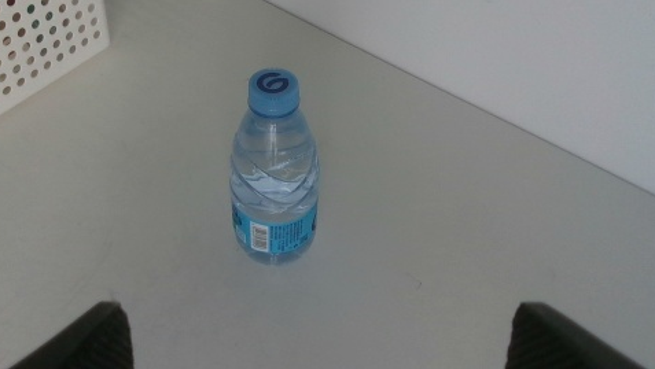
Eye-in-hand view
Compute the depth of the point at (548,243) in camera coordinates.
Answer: Roughly 51.9 cm
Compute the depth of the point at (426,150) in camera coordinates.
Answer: Roughly 57.9 cm
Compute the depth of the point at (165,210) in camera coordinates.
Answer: Roughly 50.8 cm
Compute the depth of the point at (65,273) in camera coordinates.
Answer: Roughly 46.0 cm
